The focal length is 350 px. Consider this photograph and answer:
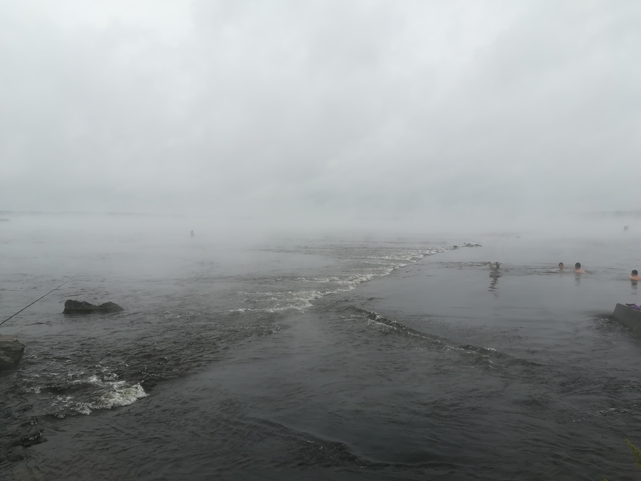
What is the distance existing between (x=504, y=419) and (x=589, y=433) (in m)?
1.77

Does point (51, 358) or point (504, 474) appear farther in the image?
point (51, 358)

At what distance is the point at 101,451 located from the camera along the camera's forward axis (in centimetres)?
785

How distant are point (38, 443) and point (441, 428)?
946 centimetres

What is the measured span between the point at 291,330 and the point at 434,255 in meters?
38.7

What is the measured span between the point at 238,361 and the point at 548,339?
12.7 metres

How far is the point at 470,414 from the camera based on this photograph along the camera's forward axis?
9266 millimetres

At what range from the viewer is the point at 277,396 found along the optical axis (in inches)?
407

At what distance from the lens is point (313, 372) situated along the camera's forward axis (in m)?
11.9

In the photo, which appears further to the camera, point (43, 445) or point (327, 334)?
point (327, 334)

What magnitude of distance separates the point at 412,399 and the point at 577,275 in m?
30.2

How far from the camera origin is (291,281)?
2895 centimetres

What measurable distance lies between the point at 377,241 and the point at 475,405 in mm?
70621

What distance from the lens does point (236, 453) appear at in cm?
793

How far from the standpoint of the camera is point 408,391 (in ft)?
34.6

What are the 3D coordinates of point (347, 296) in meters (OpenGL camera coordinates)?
(1.81, -3.72, -23.73)

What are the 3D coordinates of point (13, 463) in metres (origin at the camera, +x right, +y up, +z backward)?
(-6.46, -4.70, -7.46)

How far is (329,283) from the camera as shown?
2797cm

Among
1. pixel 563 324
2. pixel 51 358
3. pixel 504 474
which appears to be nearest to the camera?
pixel 504 474

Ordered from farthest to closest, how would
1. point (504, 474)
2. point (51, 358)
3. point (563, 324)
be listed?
point (563, 324) → point (51, 358) → point (504, 474)

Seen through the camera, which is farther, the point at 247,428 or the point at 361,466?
the point at 247,428

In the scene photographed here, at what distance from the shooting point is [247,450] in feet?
26.3

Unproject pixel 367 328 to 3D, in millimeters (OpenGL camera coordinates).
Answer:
(2223, -4154, -16719)
